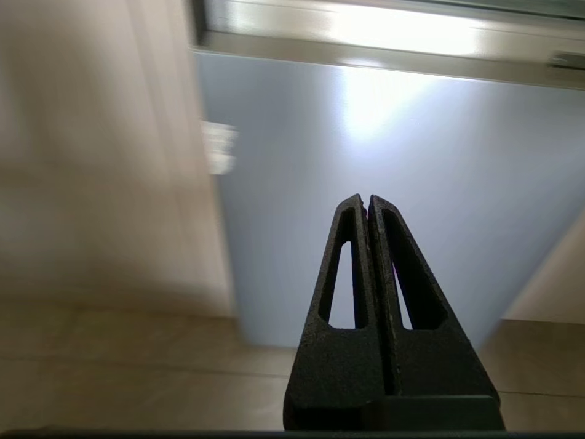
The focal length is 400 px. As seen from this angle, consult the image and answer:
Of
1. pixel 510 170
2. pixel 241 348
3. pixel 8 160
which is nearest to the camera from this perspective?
pixel 510 170

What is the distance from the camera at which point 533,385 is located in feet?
3.08

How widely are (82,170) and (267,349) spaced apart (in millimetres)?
596

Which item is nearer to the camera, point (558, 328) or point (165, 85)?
point (165, 85)

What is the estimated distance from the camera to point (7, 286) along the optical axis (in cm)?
108.7

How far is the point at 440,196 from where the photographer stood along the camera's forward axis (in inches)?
23.36

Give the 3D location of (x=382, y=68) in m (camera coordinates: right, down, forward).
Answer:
(0.108, -0.181, 0.466)

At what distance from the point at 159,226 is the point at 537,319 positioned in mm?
945

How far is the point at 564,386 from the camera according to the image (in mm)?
934

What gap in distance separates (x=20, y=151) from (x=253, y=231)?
42.7 centimetres

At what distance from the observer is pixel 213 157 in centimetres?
59.2

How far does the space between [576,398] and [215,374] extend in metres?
0.90

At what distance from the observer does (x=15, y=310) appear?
1111mm

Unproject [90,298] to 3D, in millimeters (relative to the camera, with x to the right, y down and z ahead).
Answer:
(-527, 206, 1089)

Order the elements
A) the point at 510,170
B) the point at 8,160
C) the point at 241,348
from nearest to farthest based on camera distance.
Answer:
1. the point at 510,170
2. the point at 8,160
3. the point at 241,348

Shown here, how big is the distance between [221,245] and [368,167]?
41.8 cm

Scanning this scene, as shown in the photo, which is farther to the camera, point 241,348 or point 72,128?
point 241,348

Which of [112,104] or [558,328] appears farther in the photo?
[558,328]

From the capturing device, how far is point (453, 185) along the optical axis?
1.885 feet

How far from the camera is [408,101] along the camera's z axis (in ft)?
1.60

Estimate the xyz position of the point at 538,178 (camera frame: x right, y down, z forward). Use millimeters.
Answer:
(363, -61, 547)

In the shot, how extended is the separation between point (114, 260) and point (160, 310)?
0.22 metres

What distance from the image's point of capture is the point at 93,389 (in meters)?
0.98
